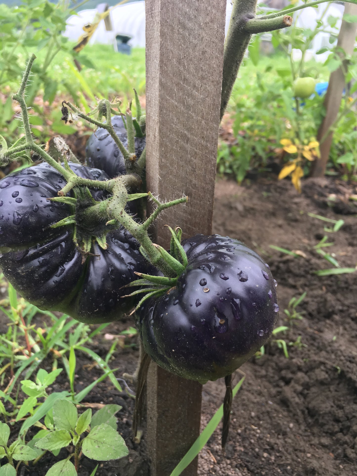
distance camera to the green tomato stem at pixel <103, 126> (mm): 320
distance camera to the grass blade at pixel <101, 365> (mm): 453
distance camera to the dark purple tomato at pixel <212, 310> (mm): 283
distance camera to pixel <161, 91> (mm): 308
distance camera to pixel <195, 225> (mm): 348
